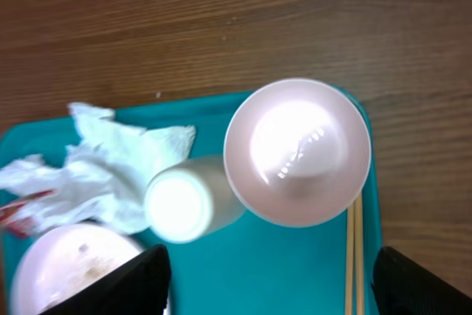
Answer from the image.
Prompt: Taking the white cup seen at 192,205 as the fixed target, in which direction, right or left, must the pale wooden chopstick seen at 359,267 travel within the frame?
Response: left

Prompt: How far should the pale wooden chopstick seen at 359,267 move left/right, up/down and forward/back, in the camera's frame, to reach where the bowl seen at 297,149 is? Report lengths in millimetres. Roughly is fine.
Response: left by 59 millimetres, up by 113 millimetres, forward by 4 millimetres

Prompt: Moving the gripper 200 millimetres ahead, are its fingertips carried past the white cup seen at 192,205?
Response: yep

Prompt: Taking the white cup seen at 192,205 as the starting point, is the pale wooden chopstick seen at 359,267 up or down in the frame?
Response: down

